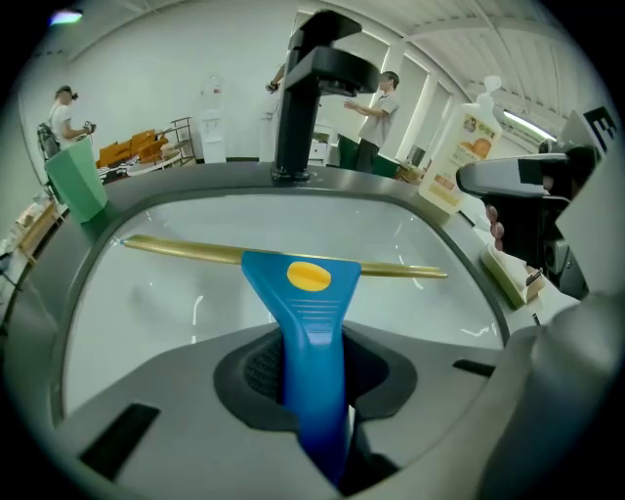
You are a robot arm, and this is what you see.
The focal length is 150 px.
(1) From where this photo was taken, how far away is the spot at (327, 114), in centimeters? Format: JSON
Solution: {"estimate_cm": 201.2}
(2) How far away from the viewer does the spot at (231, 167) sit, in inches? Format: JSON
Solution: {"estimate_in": 7.8}
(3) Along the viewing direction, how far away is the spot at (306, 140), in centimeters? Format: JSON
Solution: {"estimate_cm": 17.0}
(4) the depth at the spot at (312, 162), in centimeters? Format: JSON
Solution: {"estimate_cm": 210.7}
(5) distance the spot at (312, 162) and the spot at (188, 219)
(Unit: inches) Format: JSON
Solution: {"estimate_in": 92.0}
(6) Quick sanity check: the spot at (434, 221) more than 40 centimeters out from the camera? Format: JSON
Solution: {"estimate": false}
